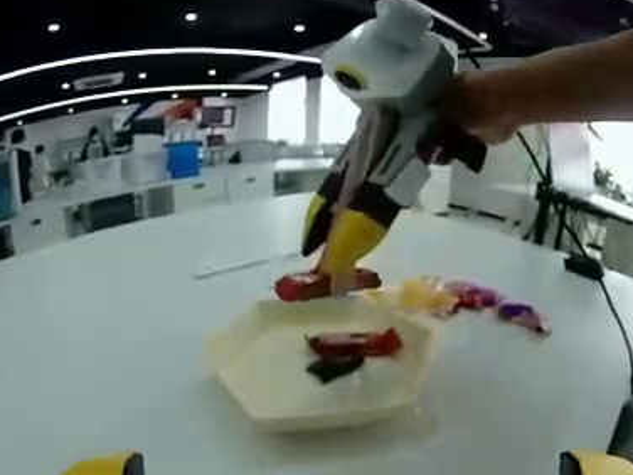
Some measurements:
How far off is the pale hexagonal tray near [324, 376] from whoever took this picture?
0.298 metres
Give the depth of the large round white desk near [51, 384] relative to the camera.
0.282 metres
How much distance separates the camera from the point at [413, 12]?
0.204 metres
distance from the pale hexagonal tray near [324, 376] to the large round white desk near [51, 384]?
0.301 metres
Give an estimate of the distance between the point at [192, 64] and the point at [238, 349].
6.493 metres
Of the point at [192, 64] and the point at [569, 152], which lies nearer to the camera?
The point at [569, 152]
